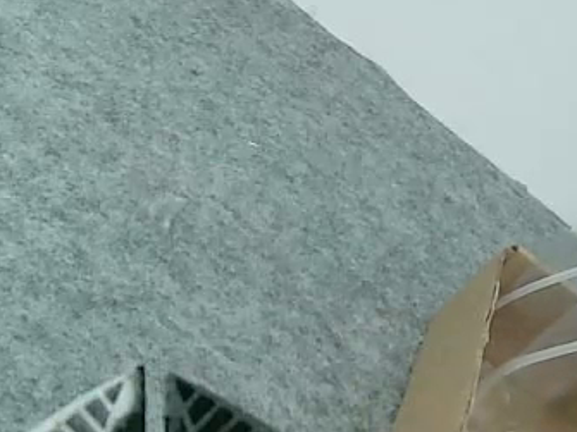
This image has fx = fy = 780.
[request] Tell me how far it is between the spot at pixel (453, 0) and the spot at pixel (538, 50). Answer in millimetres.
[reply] 60
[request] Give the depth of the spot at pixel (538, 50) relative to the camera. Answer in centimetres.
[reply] 50.2
